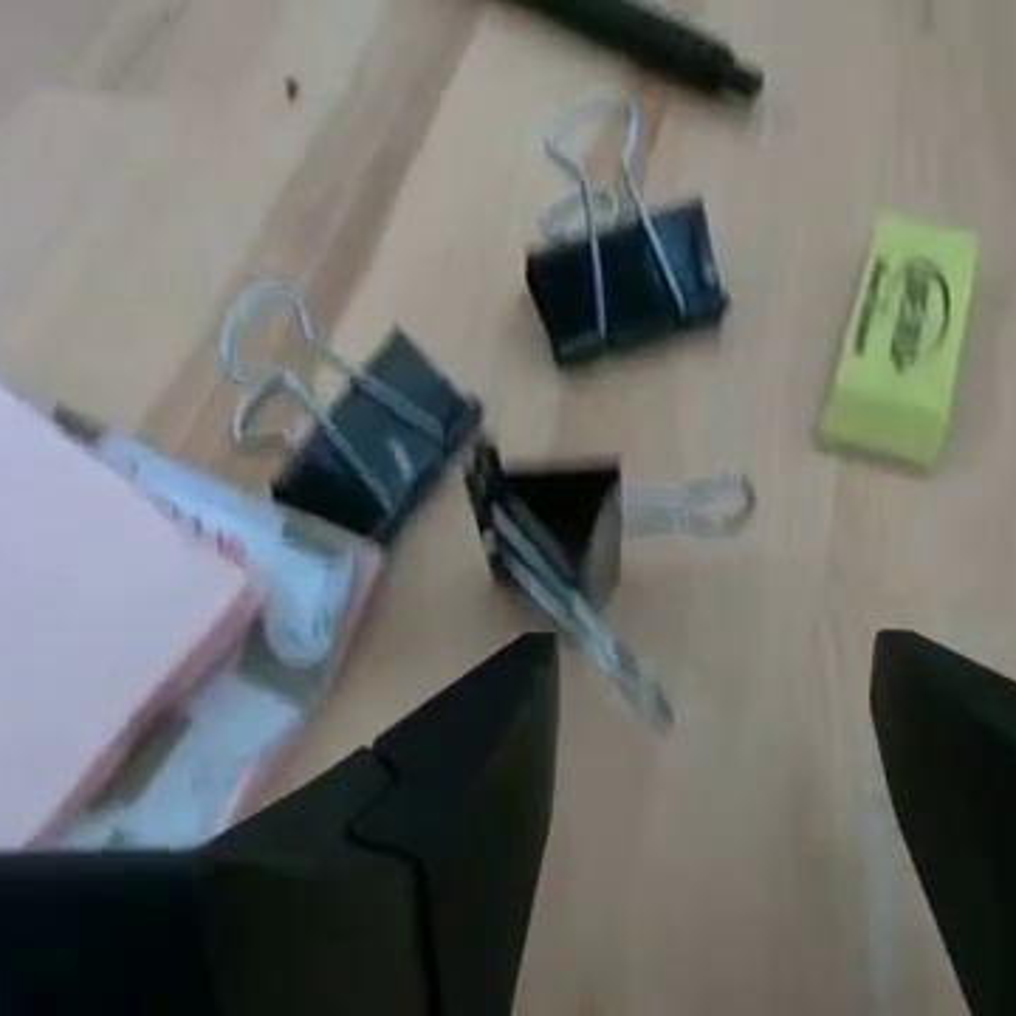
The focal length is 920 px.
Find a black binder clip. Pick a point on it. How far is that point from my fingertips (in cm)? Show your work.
Where the fingertips would meet: at (713, 668), depth ≈ 10.9 cm
Black binder clip: at (625, 277), depth ≈ 16.0 cm
Forward = object depth - fingertip depth = 16.0 - 10.9 = 5.1 cm
Right of the fingertips ≈ -1.0 cm
Down from the fingertips ≈ -6.0 cm
Distance = sqrt(forward^2 + right^2 + down^2) = sqrt(5.1^2 + (-1.0)^2 + (-6.0)^2) = 7.9 cm
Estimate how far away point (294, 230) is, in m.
0.181
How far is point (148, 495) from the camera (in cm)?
14.1
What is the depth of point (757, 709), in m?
0.137
